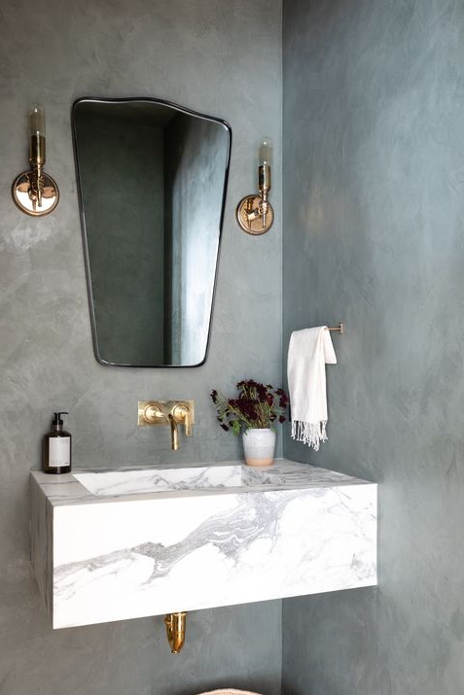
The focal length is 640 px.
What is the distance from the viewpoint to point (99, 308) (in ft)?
6.76

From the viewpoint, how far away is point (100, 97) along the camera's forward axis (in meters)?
2.09

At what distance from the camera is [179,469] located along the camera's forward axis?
2.06 m

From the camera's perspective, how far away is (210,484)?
2.11 meters

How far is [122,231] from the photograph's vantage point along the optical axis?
210 centimetres

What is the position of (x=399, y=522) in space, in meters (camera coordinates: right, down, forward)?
(0.42, 0.44, 1.57)

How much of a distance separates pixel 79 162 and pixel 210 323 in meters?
0.67

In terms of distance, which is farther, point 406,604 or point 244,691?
point 244,691

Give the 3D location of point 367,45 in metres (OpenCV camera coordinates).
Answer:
(0.37, -0.83, 1.78)

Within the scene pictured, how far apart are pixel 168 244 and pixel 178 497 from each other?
971 millimetres

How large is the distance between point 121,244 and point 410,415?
1.10m

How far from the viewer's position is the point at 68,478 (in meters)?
1.85

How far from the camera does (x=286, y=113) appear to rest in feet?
7.58

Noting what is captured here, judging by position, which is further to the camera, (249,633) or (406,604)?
(249,633)

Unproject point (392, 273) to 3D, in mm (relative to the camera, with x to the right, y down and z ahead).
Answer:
(412, -189, 1635)

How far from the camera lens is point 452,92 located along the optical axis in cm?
142

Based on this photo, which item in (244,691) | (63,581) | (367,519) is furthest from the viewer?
(244,691)

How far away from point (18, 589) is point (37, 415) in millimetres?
532

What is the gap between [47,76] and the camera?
2044 millimetres

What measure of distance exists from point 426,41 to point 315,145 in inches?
23.5

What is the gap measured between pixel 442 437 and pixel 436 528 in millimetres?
209

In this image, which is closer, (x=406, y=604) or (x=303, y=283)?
(x=406, y=604)

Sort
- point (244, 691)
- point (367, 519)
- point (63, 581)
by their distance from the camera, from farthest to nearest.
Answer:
point (244, 691) > point (367, 519) > point (63, 581)
